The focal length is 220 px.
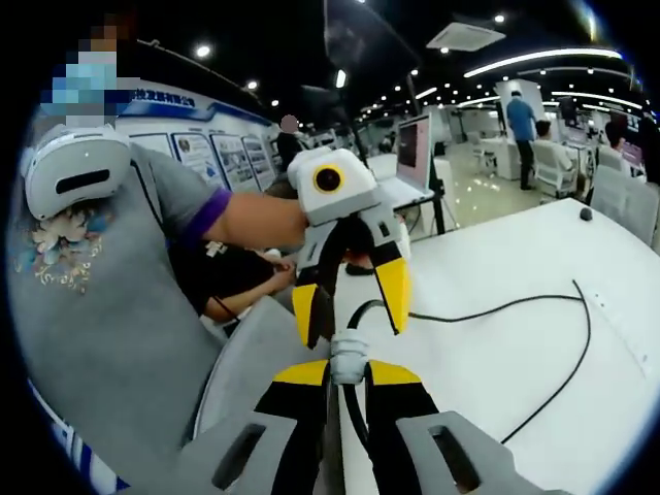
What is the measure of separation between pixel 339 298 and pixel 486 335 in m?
0.36

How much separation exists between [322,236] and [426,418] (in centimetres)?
17.5

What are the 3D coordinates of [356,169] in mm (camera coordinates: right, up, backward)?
(14, 81, -186)

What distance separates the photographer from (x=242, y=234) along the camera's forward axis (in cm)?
34.0

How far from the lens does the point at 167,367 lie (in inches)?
6.71

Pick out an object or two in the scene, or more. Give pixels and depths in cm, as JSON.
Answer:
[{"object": "gland", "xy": [349, 355], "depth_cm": 10.8}]

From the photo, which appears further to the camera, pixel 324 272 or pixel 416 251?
pixel 416 251

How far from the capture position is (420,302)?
452mm

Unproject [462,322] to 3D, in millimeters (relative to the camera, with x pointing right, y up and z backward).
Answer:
(237, -123, -367)

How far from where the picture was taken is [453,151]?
4661 mm

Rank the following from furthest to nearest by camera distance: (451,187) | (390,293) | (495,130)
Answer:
(495,130), (451,187), (390,293)

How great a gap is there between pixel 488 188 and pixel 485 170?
36.21 inches

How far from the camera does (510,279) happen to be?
1.311ft

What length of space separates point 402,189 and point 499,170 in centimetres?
384.9

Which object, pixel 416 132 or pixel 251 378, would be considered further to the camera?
pixel 416 132

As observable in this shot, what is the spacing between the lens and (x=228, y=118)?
2.31 metres

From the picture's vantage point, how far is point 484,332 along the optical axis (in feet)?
1.07

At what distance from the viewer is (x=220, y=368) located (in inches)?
9.53
